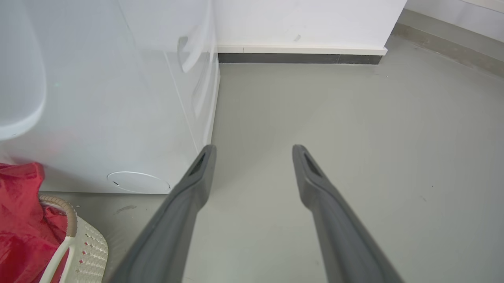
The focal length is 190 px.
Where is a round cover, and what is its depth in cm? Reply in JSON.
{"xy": [138, 181], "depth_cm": 38.8}
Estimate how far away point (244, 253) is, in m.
0.400
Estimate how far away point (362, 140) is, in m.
0.582
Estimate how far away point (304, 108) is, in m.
0.664
